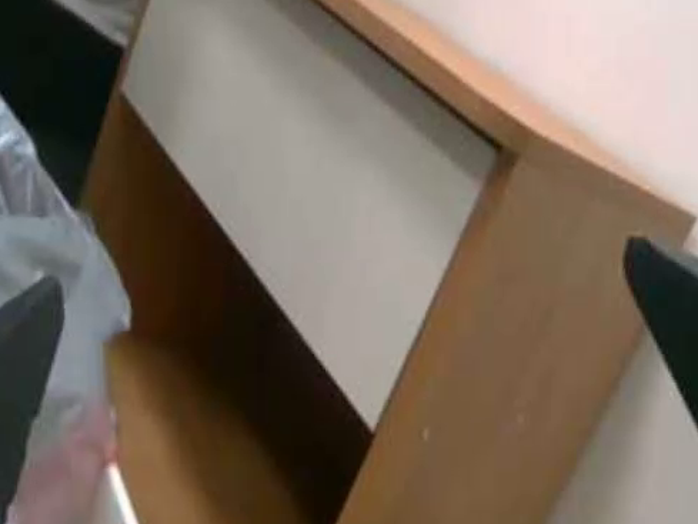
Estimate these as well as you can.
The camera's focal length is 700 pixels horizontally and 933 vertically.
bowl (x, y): bowl not visible
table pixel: (404, 162)
